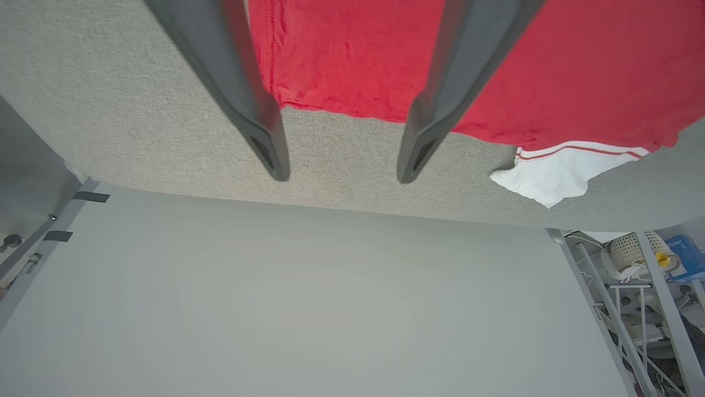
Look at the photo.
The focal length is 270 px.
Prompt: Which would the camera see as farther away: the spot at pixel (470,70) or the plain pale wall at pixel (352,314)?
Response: the plain pale wall at pixel (352,314)

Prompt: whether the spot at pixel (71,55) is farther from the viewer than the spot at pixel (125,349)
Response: no

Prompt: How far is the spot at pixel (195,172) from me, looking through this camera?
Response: approximately 34.0 cm

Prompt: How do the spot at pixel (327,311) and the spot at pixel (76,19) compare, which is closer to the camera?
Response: the spot at pixel (76,19)

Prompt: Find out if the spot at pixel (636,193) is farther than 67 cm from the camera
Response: no

